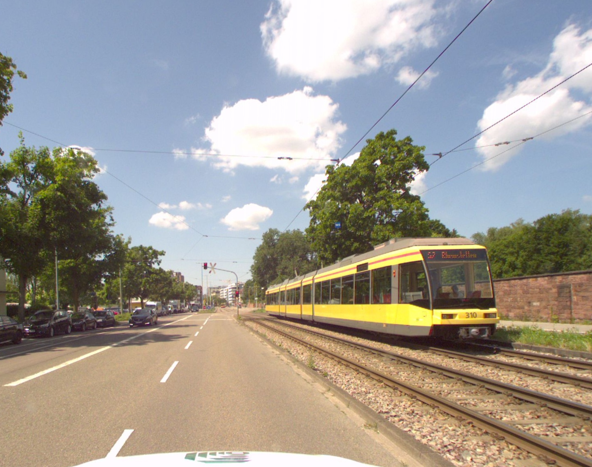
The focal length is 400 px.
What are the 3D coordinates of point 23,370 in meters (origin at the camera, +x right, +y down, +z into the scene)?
(-6.63, 3.21, 8.19)

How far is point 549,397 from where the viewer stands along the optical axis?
6205mm

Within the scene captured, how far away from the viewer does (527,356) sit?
1103cm

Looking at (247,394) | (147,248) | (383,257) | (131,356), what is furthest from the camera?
(147,248)

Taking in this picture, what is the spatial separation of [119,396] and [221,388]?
1769 mm

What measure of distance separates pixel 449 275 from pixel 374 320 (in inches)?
122

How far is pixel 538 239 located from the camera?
8741 cm

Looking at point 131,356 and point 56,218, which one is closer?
point 131,356

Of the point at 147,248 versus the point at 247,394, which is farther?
the point at 147,248

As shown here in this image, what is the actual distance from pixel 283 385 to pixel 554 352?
7950 mm

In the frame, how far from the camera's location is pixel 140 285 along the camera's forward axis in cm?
5354

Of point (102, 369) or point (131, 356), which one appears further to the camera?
point (131, 356)

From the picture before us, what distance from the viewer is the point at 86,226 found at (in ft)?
84.2

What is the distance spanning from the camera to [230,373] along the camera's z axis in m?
8.17

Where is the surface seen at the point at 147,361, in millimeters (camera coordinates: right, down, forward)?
(-3997, 3358, 9739)

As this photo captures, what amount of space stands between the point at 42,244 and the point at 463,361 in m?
26.2

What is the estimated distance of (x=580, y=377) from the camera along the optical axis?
764 centimetres

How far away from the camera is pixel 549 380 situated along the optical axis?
322 inches

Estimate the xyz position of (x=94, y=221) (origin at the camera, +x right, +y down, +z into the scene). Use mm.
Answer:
(-14152, -1034, 25993)

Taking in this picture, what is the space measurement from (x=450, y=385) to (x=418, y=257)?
528cm

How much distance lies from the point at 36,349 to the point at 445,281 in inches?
621

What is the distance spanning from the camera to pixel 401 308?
519 inches

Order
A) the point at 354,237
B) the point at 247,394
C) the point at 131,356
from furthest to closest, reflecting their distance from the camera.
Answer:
the point at 354,237
the point at 131,356
the point at 247,394
